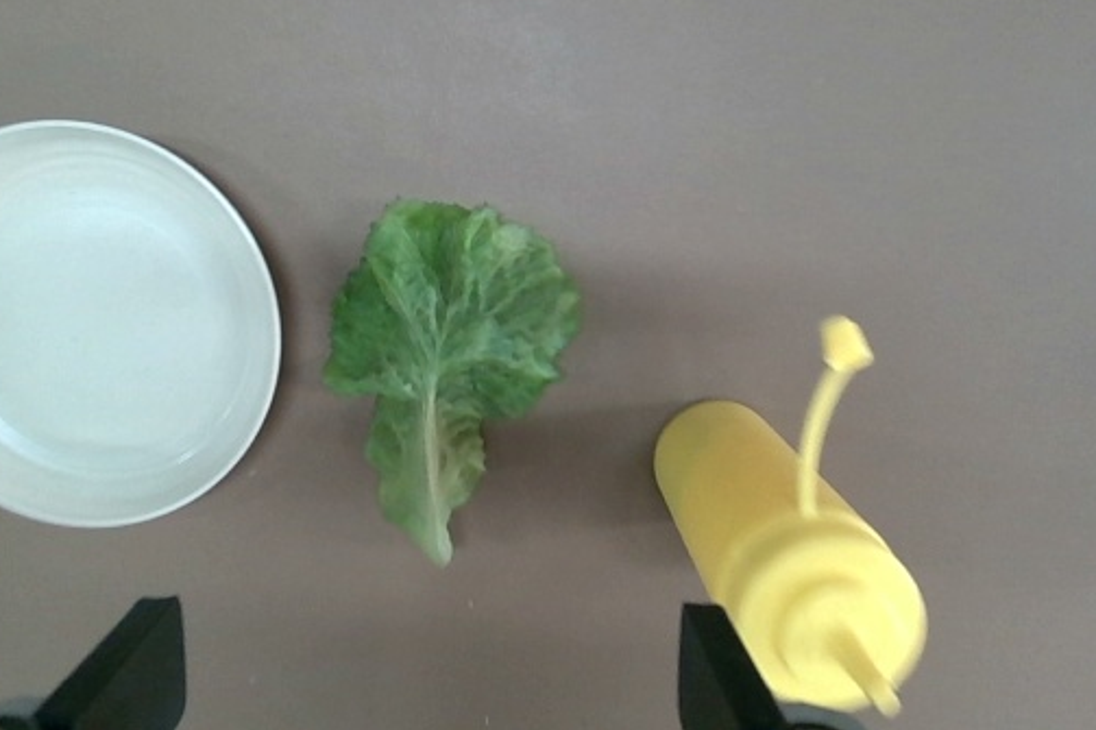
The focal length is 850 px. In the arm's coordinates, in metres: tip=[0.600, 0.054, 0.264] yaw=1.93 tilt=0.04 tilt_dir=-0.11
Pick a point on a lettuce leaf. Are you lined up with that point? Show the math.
Lettuce leaf: at (454, 319)
Going straight down, the gripper lands at: (476, 366)
Offset right in the picture ≈ -0.011 m
Offset up in the picture ≈ 0.022 m
Picture right, in the arm's axes = (cos(yaw), sin(yaw)) = (cos(1.93), sin(1.93)) = (-0.352, 0.936)
Picture up, in the arm's axes = (-sin(yaw), cos(yaw)) = (-0.936, -0.352)
Move = offset right · picture right + offset up · picture up = -0.011 · (-0.352, 0.936) + 0.022 · (-0.936, -0.352) = (-0.017, -0.018) m
New position = tip + move = (0.600, 0.054) + (-0.017, -0.018) = (0.583, 0.036) m
Distance to move = √((-0.017)² + (-0.018)²) = 0.025 m
Lined up (within 0.02 m)? 0.025 ≥ 0.02, so no
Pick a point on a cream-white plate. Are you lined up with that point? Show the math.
Cream-white plate: at (70, 301)
Going straight down, the gripper lands at: (476, 366)
Offset right in the picture ≈ -0.203 m
Offset up in the picture ≈ 0.030 m
Picture right, in the arm's axes = (cos(yaw), sin(yaw)) = (cos(1.93), sin(1.93)) = (-0.352, 0.936)
Picture up, in the arm's axes = (-sin(yaw), cos(yaw)) = (-0.936, -0.352)
Move = offset right · picture right + offset up · picture up = -0.203 · (-0.352, 0.936) + 0.030 · (-0.936, -0.352) = (0.043, -0.201) m
New position = tip + move = (0.600, 0.054) + (0.043, -0.201) = (0.643, -0.147) m
Distance to move = √(0.043² + (-0.201)²) = 0.206 m
Lined up (within 0.02 m)? 0.206 ≥ 0.02, so no
